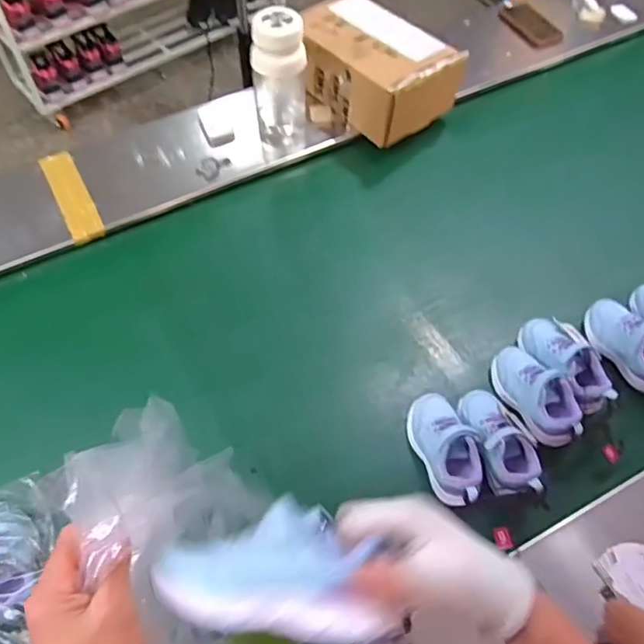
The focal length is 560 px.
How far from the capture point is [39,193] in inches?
39.26

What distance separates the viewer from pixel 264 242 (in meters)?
1.00

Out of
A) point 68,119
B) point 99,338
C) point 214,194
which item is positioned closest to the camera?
point 99,338

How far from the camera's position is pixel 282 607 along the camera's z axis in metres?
0.32

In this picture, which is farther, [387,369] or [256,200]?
[256,200]

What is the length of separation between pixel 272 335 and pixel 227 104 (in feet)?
1.70

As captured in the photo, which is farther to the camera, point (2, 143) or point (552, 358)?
point (2, 143)

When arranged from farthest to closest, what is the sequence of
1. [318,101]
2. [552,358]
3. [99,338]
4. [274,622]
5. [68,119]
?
[68,119]
[318,101]
[99,338]
[552,358]
[274,622]

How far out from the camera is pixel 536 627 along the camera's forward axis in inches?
14.12

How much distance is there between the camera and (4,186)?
99.6cm

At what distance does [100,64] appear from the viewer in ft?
6.76

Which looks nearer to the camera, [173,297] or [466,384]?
[466,384]

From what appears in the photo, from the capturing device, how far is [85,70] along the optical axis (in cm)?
203.7

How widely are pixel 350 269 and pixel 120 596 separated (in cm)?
72.6

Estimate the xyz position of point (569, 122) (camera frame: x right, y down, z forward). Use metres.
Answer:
(0.472, -0.381, 1.129)

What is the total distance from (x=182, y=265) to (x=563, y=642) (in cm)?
79.4

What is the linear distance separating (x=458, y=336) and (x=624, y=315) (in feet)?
0.80

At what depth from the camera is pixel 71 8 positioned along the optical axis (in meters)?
1.86

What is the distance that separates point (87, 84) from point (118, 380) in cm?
158.6

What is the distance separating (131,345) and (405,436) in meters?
0.48

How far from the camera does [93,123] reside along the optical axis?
87.66 inches

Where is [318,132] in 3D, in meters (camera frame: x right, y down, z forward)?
(-0.012, -0.377, 1.138)

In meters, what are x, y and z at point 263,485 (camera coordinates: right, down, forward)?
(-0.082, 0.225, 0.754)
